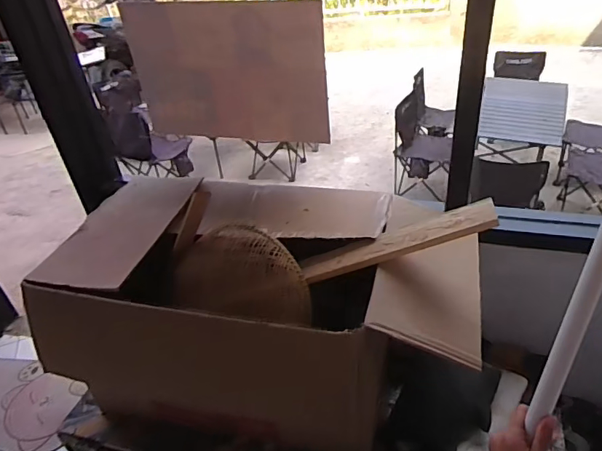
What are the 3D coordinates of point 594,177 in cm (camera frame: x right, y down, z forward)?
(156.6, -25.9, 239.0)

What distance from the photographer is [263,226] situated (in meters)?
1.029

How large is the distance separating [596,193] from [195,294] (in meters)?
2.369

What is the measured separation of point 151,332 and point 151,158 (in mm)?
1928

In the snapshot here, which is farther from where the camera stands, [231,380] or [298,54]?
[231,380]

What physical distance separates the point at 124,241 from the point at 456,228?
0.668 metres

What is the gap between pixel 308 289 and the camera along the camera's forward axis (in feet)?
3.037

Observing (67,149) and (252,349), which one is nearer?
(252,349)

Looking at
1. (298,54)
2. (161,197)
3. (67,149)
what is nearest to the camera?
(298,54)

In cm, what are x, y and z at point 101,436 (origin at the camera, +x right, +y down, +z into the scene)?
(-50.4, 53.5, 120.5)

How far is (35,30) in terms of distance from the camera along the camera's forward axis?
1176 mm

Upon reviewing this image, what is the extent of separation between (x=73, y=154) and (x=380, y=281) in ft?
3.122

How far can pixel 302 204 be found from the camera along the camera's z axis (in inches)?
42.56

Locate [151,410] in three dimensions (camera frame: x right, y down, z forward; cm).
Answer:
(-36.1, 44.9, 114.4)

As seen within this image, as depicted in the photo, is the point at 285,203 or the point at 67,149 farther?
the point at 67,149

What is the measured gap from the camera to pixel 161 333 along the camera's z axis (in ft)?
3.608

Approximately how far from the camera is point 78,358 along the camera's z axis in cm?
107.2

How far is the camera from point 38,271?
100.7 centimetres

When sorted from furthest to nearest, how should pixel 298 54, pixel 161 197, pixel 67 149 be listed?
pixel 67 149 > pixel 161 197 > pixel 298 54

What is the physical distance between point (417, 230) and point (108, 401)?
880 millimetres

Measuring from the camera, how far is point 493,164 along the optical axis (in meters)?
2.013

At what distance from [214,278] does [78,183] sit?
2.138ft

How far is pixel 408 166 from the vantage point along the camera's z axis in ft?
8.987
